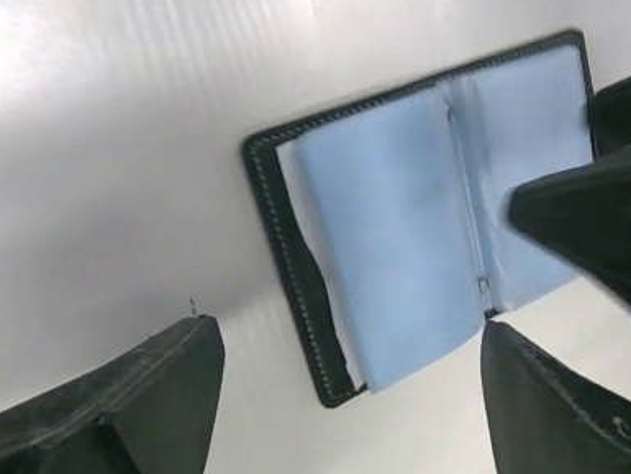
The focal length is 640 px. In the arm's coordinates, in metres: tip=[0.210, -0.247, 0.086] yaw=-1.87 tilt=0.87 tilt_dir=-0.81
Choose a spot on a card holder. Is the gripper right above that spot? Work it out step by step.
Card holder: pixel (381, 191)
Where the gripper would land: (241, 274)
Gap right in the picture ≈ 0.050 m
Gap up in the picture ≈ 0.028 m
Picture right, in the arm's axes = (cos(yaw), sin(yaw)) = (cos(-1.87), sin(-1.87)) = (-0.295, -0.956)
Picture up, in the arm's axes = (-sin(yaw), cos(yaw)) = (0.956, -0.295)
Move = gap right × picture right + gap up × picture up = 0.050 × (-0.295, -0.956) + 0.028 × (0.956, -0.295) = (0.012, -0.056) m
Target = tip + move = (0.210, -0.247) + (0.012, -0.056) = (0.222, -0.303) m
Distance to move = √(0.012² + (-0.056)²) = 0.057 m
Lined up (within 0.02 m)? 0.057 ≥ 0.02, so no
